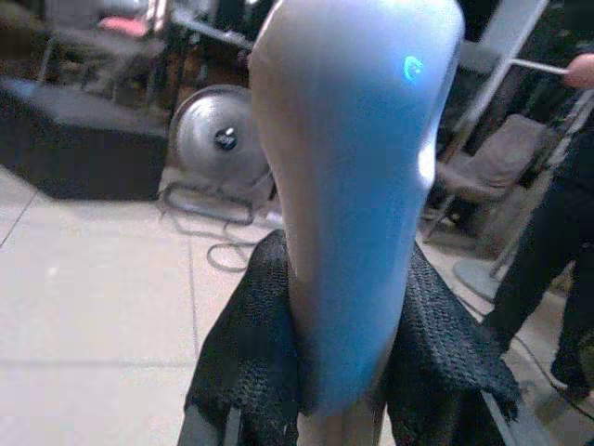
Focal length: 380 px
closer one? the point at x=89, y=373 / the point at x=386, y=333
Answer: point at x=386, y=333
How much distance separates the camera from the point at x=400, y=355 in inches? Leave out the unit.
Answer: 2.6
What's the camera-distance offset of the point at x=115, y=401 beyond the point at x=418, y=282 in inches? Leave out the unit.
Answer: 27.5
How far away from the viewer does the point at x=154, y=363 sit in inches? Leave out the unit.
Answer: 33.9
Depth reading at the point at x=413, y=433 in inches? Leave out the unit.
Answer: 2.4
